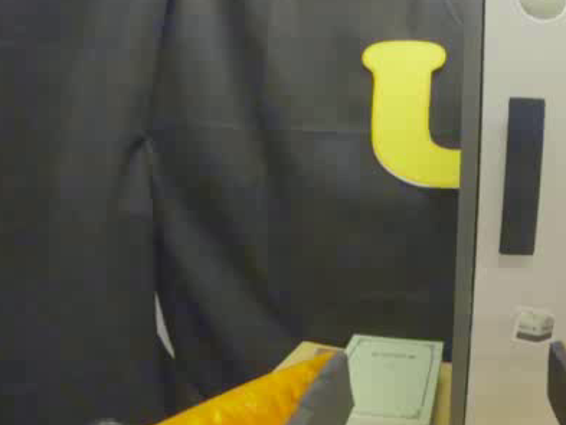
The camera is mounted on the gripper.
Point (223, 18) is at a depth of 0.951 metres.
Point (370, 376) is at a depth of 0.726 metres.
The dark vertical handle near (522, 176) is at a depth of 0.331 metres.
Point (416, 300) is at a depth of 0.907 metres.
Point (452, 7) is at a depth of 0.764 metres.
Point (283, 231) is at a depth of 0.978 metres.
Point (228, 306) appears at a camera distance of 1.064 metres.
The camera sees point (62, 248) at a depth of 0.898 metres.
